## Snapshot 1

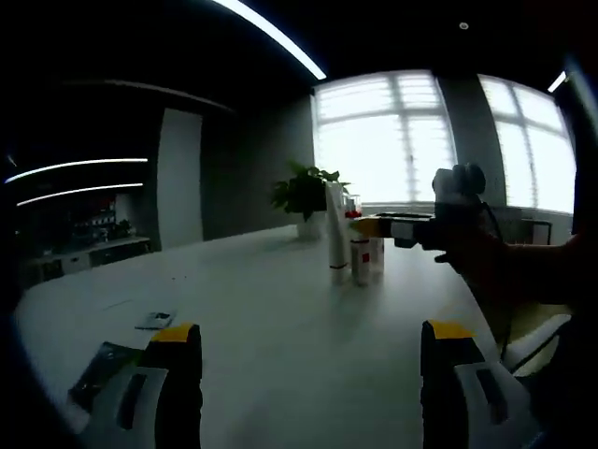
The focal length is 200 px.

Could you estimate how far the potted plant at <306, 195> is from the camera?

0.86m

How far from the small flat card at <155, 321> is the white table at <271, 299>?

0.20m

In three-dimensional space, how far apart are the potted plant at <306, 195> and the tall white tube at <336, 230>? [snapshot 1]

0.54m

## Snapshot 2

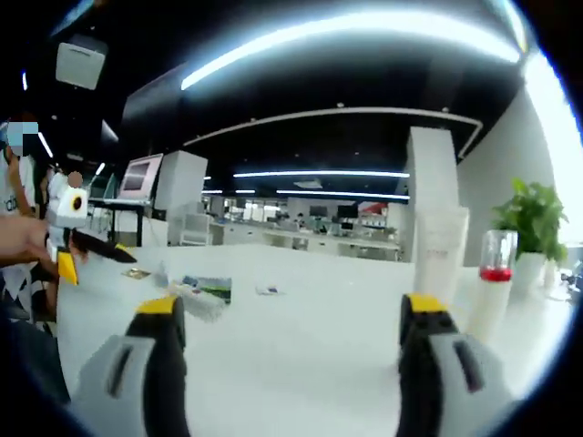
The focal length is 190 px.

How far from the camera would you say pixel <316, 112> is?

2.66m

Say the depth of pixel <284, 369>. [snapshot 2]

0.16m

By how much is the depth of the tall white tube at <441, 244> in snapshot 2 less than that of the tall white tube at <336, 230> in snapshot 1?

0.21m

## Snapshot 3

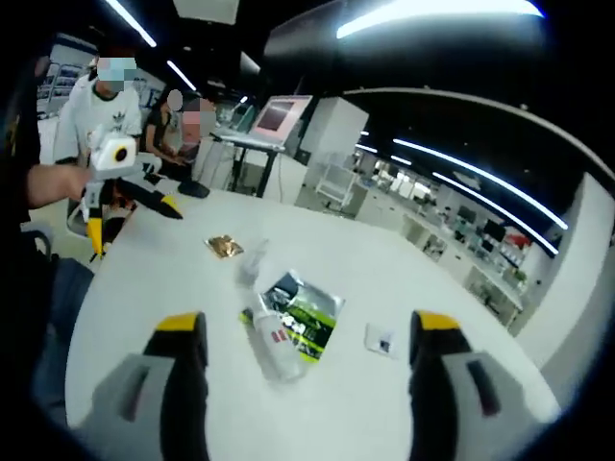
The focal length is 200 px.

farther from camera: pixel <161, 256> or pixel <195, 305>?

pixel <161, 256>

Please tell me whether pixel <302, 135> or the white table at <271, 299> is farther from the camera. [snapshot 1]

pixel <302, 135>

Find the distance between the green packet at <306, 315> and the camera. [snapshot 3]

0.28m

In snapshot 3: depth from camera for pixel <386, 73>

2.44m

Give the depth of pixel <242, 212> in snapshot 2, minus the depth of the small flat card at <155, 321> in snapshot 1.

5.00m

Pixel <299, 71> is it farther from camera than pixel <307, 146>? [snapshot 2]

no

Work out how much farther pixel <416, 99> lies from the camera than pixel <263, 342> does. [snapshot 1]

1.49m

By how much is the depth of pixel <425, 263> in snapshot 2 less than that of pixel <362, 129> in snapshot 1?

1.96m

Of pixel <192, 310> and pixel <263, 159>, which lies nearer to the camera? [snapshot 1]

pixel <192, 310>

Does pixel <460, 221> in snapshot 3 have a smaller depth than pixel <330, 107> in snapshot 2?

no

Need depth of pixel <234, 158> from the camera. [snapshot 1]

2.88m

